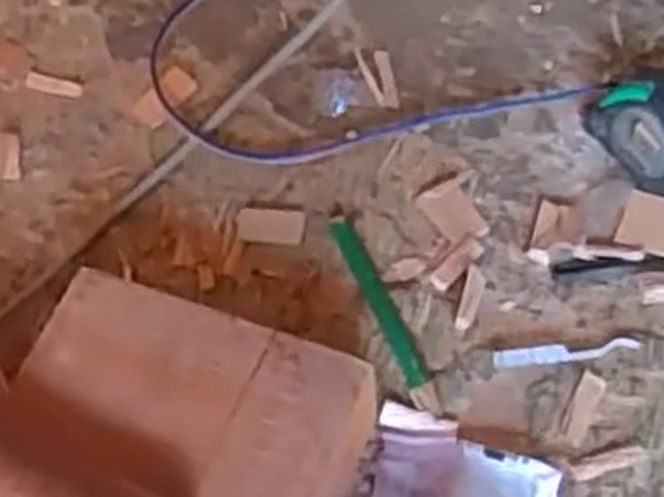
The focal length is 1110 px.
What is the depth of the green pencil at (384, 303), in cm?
58.8
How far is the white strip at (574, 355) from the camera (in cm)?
58.1
